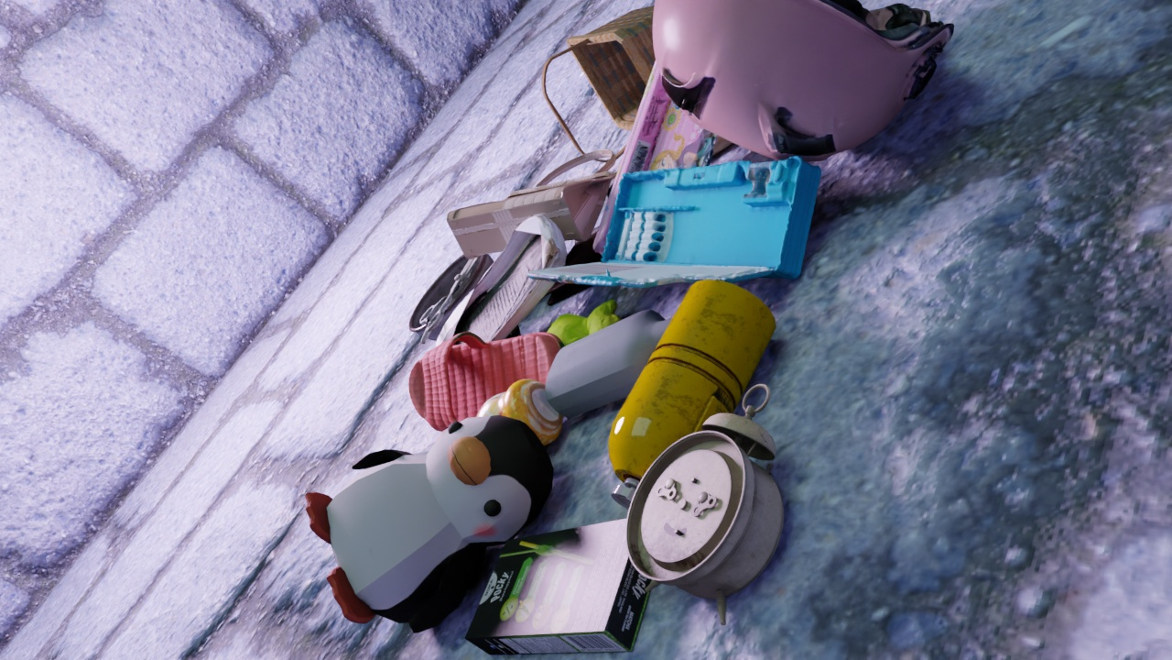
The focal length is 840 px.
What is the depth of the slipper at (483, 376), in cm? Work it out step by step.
Opposite edges: (414, 407), (555, 336)
True span across the view ~ 16.1 cm
Span in pixels = sqrt((555 - 414)**2 + (407 - 336)**2) = 158 px
Distance from the camera = focal length * true span / span in pixels = 840 * 16.1 / 158 = 85.6 cm
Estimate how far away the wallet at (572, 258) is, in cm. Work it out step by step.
Opposite edges: (593, 235), (562, 301)
True span across the view ~ 8.5 cm
Span in pixels = sqrt((593 - 562)**2 + (301 - 235)**2) = 73 px
Distance from the camera = focal length * true span / span in pixels = 840 * 8.5 / 73 = 97.8 cm
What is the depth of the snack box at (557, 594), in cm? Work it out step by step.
Opposite edges: (479, 599), (648, 598)
True span across the view ~ 11.6 cm
Span in pixels = sqrt((648 - 479)**2 + (599 - 598)**2) = 169 px
Distance from the camera = focal length * true span / span in pixels = 840 * 11.6 / 169 = 57.7 cm
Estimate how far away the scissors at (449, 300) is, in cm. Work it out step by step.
Opposite edges: (483, 255), (423, 342)
True span across the view ~ 12.9 cm
Span in pixels = sqrt((483 - 423)**2 + (342 - 255)**2) = 106 px
Distance from the camera = focal length * true span / span in pixels = 840 * 12.9 / 106 = 102.2 cm
